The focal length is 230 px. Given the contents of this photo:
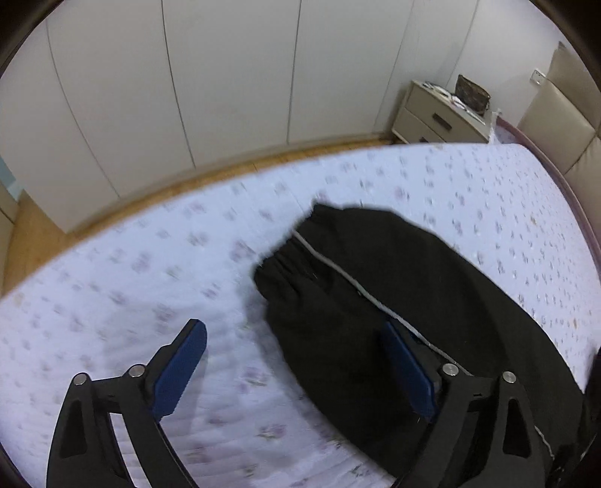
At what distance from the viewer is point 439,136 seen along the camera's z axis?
32.71 inches

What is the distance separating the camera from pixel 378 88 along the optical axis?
33.17 inches

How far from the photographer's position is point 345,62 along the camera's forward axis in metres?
0.69

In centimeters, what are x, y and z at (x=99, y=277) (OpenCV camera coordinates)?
(-17.2, 1.9, 14.7)

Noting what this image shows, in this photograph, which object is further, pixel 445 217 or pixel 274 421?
pixel 445 217

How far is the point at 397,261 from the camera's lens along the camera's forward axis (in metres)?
0.14

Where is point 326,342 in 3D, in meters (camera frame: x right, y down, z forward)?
(0.016, 0.046, 0.115)

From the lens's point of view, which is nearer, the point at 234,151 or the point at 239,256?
the point at 239,256

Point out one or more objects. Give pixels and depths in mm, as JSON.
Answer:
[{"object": "pale floral sheet", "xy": [150, 270], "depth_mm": 156}, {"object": "nightstand", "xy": [439, 116], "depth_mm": 769}]

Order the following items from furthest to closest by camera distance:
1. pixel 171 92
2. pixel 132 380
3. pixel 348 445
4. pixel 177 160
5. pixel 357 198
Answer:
1. pixel 177 160
2. pixel 171 92
3. pixel 357 198
4. pixel 348 445
5. pixel 132 380

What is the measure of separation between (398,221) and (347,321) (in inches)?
3.38

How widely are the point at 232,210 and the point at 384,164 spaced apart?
17.8 centimetres

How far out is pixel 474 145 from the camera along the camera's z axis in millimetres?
323

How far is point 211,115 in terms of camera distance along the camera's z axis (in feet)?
2.32

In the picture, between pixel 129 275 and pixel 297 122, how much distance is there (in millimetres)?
977

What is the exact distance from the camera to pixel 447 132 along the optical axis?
775 millimetres

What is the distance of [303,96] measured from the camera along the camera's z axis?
0.79m

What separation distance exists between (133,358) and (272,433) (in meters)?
0.11
